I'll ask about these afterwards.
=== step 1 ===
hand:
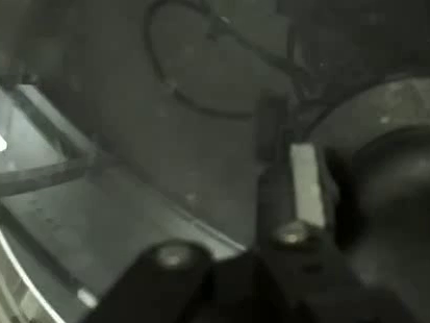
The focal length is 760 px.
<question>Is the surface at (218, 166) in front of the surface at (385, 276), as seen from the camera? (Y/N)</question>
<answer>N</answer>
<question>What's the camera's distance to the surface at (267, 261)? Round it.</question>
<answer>12 cm</answer>
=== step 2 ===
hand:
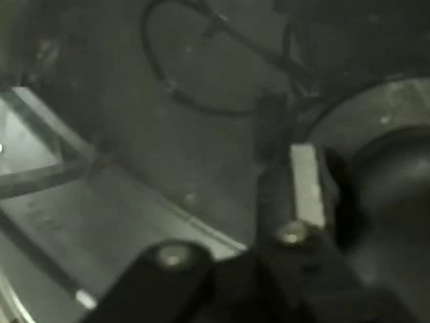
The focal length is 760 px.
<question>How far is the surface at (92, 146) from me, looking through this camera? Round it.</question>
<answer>22 cm</answer>
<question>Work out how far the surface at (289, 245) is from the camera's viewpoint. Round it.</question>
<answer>12 cm</answer>
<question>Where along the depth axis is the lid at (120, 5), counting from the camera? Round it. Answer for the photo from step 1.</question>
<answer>21 cm</answer>
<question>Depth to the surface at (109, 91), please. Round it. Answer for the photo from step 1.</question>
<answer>22 cm</answer>
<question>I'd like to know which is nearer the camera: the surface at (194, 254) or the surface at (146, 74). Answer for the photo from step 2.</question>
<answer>the surface at (194, 254)</answer>
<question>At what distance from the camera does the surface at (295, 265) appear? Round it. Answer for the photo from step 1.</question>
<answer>12 cm</answer>
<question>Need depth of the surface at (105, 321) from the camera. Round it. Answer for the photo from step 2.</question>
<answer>11 cm</answer>
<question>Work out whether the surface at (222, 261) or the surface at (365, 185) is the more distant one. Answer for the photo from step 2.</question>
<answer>the surface at (365, 185)</answer>
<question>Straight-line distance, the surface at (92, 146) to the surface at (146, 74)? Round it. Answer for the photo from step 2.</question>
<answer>3 cm</answer>
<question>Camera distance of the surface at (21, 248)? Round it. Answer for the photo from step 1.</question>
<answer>23 cm</answer>
